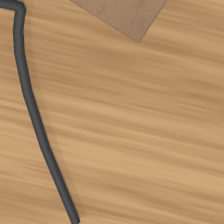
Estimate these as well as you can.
Operator: Given 36 cm, is the spot at pixel (170,142) nearer the camera than that?
Robot: Yes
Operator: I'm trying to figure out if the spot at pixel (29,202) or the spot at pixel (222,39) is closer to the camera. Which?
Robot: spot at pixel (222,39)
Operator: how far away is the spot at pixel (58,77) from the spot at pixel (222,39)
Report lengths in centimeters. Digits only.
Robot: 9.7
Operator: From where this photo was taken, how far away is the spot at pixel (147,88)? Report lengths in centimeters. Digits only.
Robot: 27.1
Operator: Along the viewing direction, how far away is the spot at pixel (58,77)? Report lengths in centimeters. Digits only.
Robot: 27.1
